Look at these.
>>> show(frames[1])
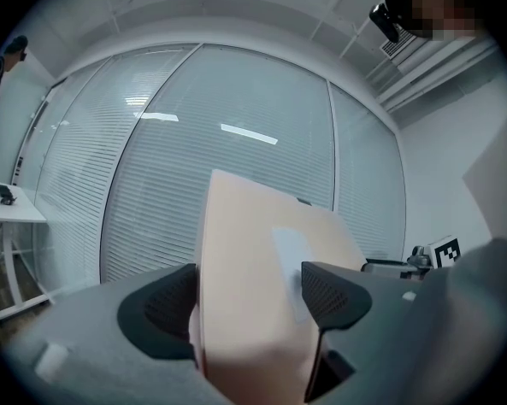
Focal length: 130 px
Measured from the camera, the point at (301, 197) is 23.3 inches away.
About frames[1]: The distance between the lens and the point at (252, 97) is 24.2 inches.
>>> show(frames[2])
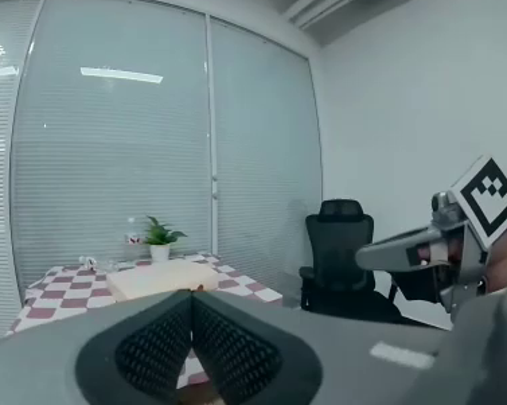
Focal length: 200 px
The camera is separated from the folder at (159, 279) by 22.9 inches.
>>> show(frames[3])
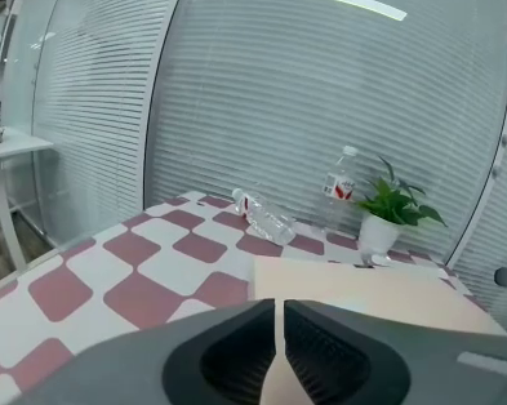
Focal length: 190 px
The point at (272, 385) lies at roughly 3.9 inches from the camera.
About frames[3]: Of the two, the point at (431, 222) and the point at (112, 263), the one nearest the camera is the point at (112, 263).
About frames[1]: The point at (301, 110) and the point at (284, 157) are 14.7 inches apart.
